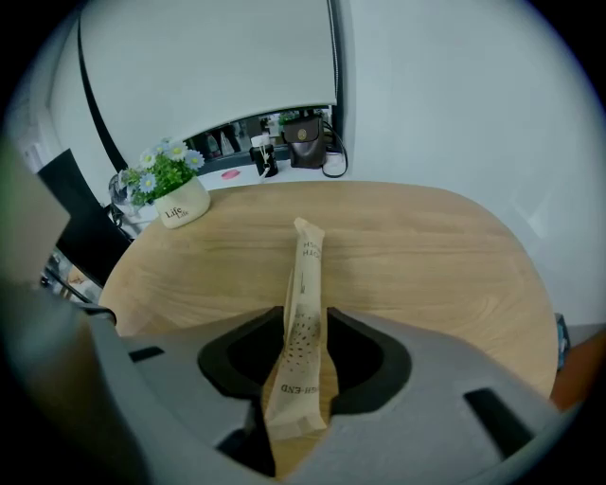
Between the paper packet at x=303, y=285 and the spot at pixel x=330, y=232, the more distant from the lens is the spot at pixel x=330, y=232.
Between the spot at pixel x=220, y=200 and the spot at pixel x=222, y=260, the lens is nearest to the spot at pixel x=222, y=260.
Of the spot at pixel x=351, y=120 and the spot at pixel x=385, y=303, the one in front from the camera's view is the spot at pixel x=385, y=303.
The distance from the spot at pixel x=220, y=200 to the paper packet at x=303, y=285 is 12.3 inches.
